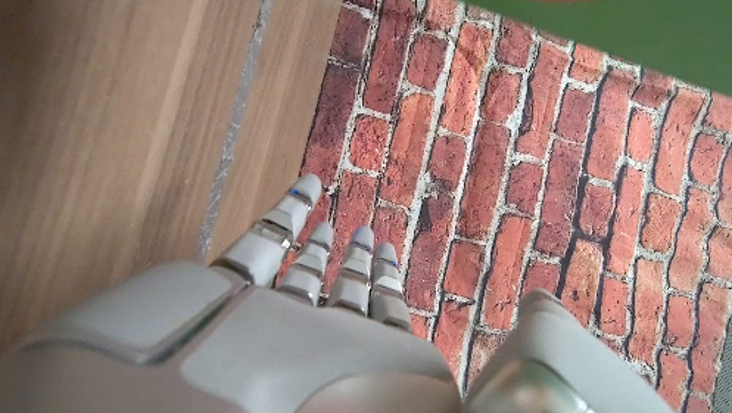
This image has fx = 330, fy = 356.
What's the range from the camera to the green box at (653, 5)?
6.3 centimeters from the camera.
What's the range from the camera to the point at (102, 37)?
13.9 centimeters from the camera.
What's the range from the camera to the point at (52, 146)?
12.8 centimeters from the camera.
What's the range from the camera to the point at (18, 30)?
11.1 centimeters from the camera.
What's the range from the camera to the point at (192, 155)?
21.8 centimeters from the camera.
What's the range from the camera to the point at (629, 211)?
54.4 centimeters from the camera.
